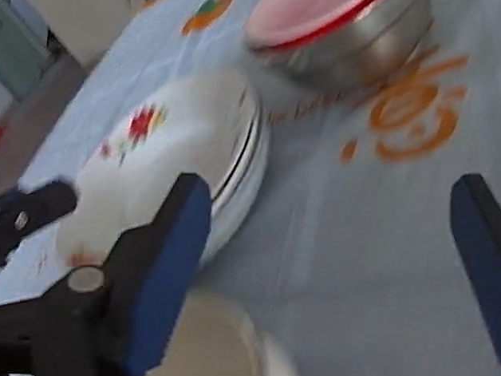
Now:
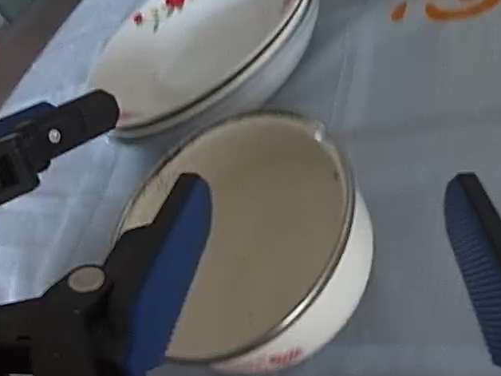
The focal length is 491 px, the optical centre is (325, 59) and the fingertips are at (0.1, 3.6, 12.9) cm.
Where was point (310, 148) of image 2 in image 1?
[236, 337]
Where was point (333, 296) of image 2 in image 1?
out of view
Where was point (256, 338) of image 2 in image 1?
out of view
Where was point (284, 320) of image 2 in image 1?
out of view
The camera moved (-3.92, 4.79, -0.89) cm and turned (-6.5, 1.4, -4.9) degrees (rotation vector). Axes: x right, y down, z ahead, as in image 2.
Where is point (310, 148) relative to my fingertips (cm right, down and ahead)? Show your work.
Same point in image 1: (236, 337)
Lens distortion: too large to triangulate
Depth ~ 17.7 cm
Right of the camera = (x - centre x) * depth / focal length = (310 - 325) * 17.7 / 491 = -0.5 cm
Down from the camera = (y - centre y) * depth / focal length = (148 - 59) * 17.7 / 491 = 3.2 cm
Offset = (right, down, depth) - fingertips = (-0.5, 3.2, 17.7) - (0.1, 3.6, 12.9) = (-0.6, -0.4, 4.8) cm
Would closing now pinch that exact spot? no
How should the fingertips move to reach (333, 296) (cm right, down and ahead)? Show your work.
Same point in image 1: out of view, so can't triangulate
Depth ~ 13.4 cm
Right of the camera ~ 0.3 cm
Down from the camera ~ 7.1 cm
Offset = (right, down, depth) - fingertips = (0.3, 7.1, 13.4) - (0.1, 3.6, 12.9) = (0.2, 3.5, 0.5) cm
Would closing now pinch that exact spot? no
